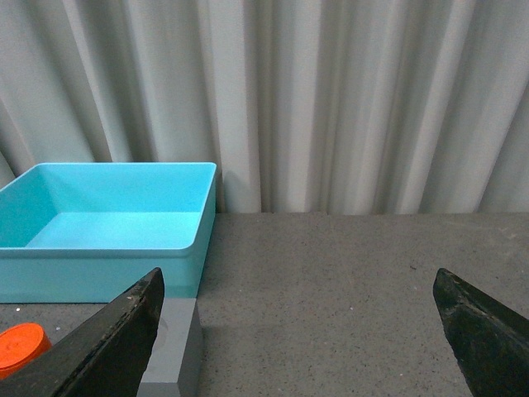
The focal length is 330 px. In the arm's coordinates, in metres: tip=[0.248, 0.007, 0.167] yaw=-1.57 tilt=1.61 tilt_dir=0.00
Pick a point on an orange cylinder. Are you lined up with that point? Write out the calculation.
Orange cylinder: at (17, 344)
Going straight down, the gripper lands: below the picture
Offset right in the picture ≈ -0.233 m
Offset up in the picture ≈ 0.120 m
Picture right, in the arm's axes = (cos(yaw), sin(yaw)) = (cos(-1.57), sin(-1.57)) = (0.001, -1.000)
Picture up, in the arm's axes = (-sin(yaw), cos(yaw)) = (1.000, 0.001)
Move = offset right × picture right + offset up × picture up = -0.233 × (0.001, -1.000) + 0.120 × (1.000, 0.001) = (0.120, 0.233) m
Goal = tip + move = (0.248, 0.007) + (0.120, 0.233) = (0.368, 0.240) m
Length of the move = √(0.120² + 0.233²) = 0.262 m
Lined up (within 0.02 m)? 0.262 ≥ 0.02, so no
